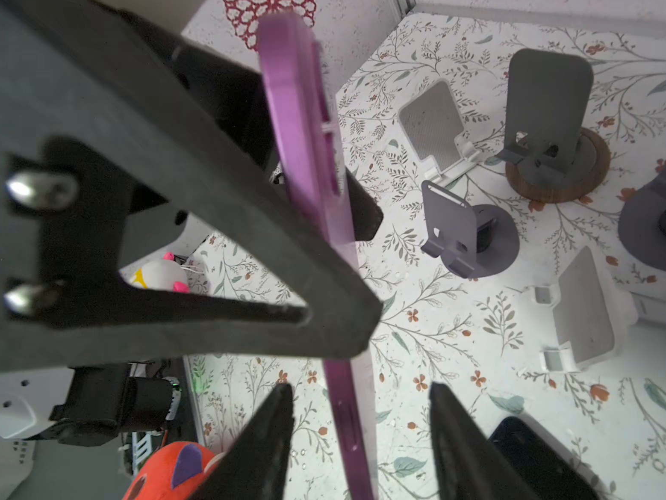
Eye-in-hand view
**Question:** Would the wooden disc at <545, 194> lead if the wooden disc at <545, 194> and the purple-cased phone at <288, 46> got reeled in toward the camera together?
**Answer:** No

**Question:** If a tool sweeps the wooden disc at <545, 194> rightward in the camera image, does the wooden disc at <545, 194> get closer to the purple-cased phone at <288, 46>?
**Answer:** No

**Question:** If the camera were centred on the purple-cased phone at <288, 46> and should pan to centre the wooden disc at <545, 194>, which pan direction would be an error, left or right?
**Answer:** Left

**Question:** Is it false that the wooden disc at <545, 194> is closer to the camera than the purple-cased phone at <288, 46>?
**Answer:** Yes

